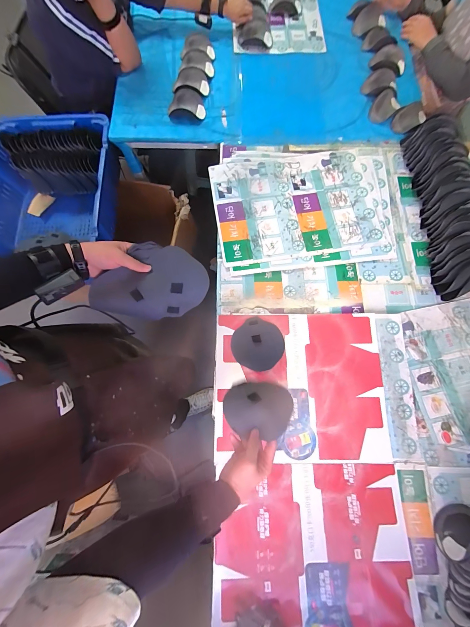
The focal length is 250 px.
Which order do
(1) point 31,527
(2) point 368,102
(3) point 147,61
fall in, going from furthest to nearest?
1. (3) point 147,61
2. (2) point 368,102
3. (1) point 31,527

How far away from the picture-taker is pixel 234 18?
3.638 feet

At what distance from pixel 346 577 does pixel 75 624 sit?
2.156 feet

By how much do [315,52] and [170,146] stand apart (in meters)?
0.84

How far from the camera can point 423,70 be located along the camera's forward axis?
48.57 inches

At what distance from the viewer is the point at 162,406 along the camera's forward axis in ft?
2.12

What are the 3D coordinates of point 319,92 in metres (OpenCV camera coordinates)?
(0.348, -0.916, 1.049)

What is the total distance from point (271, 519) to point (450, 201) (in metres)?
1.05

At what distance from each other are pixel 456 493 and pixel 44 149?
5.771ft

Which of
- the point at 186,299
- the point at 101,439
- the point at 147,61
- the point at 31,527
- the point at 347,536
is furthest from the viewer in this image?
the point at 147,61

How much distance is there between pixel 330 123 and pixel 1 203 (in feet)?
4.59

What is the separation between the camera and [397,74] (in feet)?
3.51

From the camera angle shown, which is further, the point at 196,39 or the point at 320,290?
the point at 196,39

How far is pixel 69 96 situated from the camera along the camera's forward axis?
4.035ft

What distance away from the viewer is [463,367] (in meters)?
0.75

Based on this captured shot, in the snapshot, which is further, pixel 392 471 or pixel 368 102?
pixel 368 102

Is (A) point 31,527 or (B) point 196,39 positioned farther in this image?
(B) point 196,39

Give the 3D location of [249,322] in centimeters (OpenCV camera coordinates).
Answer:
(4.4, 2.6, 75.7)

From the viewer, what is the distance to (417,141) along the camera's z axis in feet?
2.91

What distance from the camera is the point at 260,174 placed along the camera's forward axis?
0.92m

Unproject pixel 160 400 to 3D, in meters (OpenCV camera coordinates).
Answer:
(-0.185, 0.216, 0.629)

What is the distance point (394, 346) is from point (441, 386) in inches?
6.73

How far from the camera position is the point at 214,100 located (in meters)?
1.05
